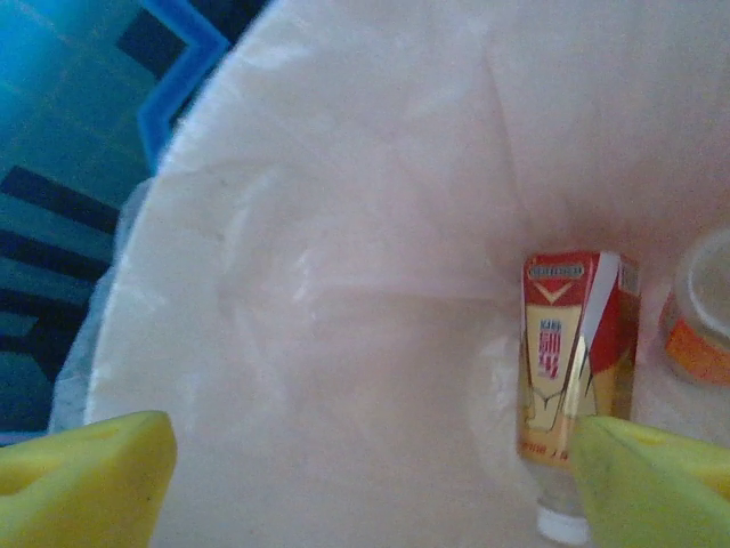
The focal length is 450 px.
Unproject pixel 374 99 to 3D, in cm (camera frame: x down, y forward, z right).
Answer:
(-6.9, 17.7, 0.4)

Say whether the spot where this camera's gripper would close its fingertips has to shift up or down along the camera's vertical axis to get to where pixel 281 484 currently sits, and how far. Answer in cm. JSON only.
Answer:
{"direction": "down", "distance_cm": 4.6}

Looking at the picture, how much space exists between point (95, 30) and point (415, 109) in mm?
173

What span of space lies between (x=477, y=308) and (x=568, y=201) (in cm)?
10.2

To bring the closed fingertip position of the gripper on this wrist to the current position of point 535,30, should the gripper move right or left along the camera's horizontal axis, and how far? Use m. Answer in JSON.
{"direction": "right", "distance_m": 0.061}

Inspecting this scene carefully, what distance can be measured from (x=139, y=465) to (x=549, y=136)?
0.20 metres

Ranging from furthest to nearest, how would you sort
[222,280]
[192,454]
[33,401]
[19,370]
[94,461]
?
[33,401] → [19,370] → [222,280] → [192,454] → [94,461]

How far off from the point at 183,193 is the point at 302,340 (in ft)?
0.28

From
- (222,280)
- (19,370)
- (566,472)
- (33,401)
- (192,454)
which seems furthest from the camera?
(33,401)

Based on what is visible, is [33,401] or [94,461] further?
[33,401]

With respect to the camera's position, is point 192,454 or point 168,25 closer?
point 192,454

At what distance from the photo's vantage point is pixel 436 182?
223mm

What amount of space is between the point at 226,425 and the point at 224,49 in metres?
0.22

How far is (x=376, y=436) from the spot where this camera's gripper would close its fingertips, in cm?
15.6

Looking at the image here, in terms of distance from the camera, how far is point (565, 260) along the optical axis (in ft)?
0.94

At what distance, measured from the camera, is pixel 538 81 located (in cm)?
18.0

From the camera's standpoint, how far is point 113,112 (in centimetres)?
25.4

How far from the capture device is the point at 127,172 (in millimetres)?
282

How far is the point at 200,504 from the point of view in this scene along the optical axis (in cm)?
14.0

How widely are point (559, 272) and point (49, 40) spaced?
0.31 metres

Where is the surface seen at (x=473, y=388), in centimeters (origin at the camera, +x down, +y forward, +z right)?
(8.9, 34.2, 8.4)

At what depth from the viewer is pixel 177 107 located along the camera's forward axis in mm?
271

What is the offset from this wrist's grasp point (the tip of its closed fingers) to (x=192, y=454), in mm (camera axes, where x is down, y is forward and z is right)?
(26, 53, -59)

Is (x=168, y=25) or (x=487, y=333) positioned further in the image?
(x=487, y=333)

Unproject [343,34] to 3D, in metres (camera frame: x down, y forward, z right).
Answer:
(-0.083, 0.153, -0.007)

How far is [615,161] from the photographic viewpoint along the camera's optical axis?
0.21m

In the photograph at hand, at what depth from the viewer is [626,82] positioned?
0.553 feet
